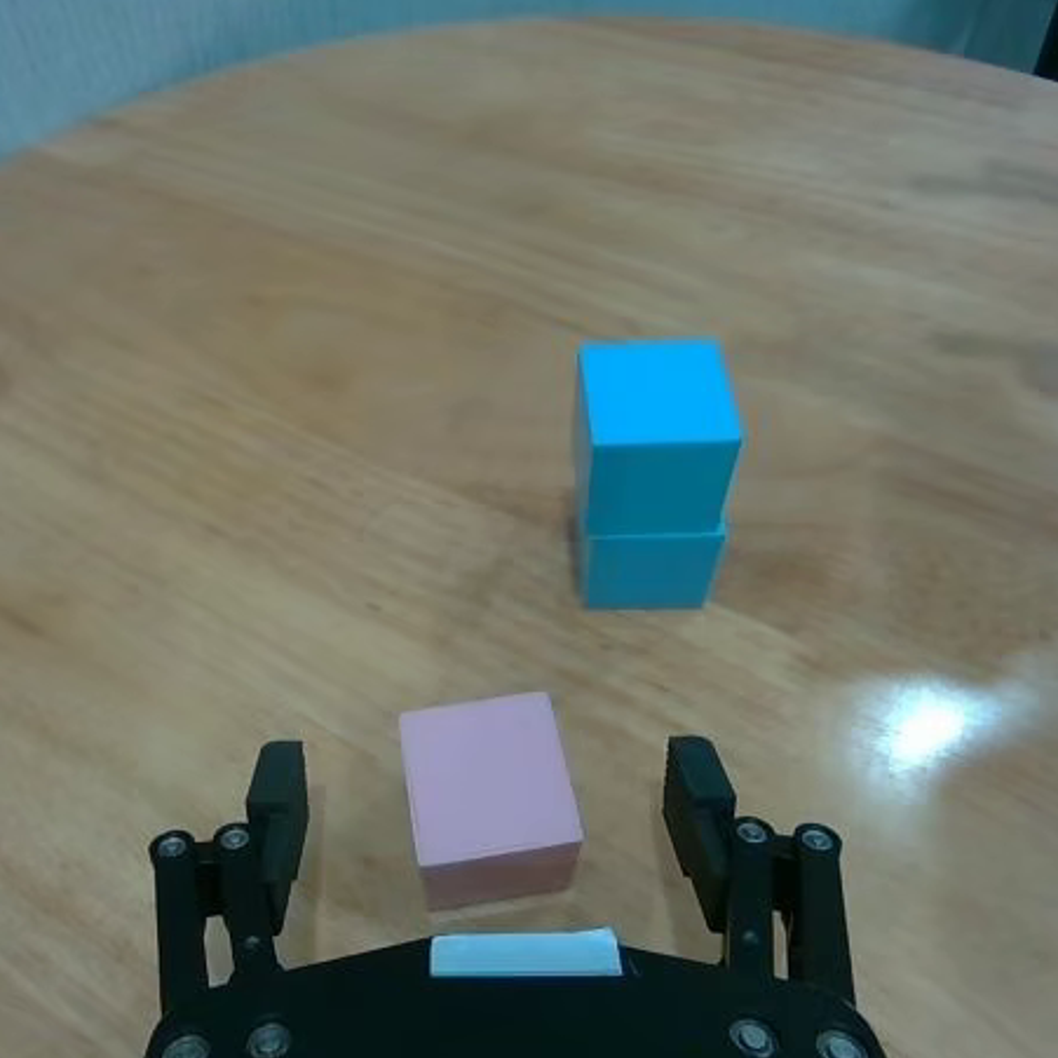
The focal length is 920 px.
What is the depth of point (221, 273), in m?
0.32
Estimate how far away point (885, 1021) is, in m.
0.17
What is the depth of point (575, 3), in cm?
56.7
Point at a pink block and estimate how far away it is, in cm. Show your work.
Location: (486, 798)
Edges: (475, 702), (508, 899)
Size in pixels = sqrt((508 - 475)^2 + (899 - 702)^2) = 200 px
Real size: about 3.9 cm
Depth = focal length * real size / size in pixels = 920 * 3.9 / 200 = 17.9 cm
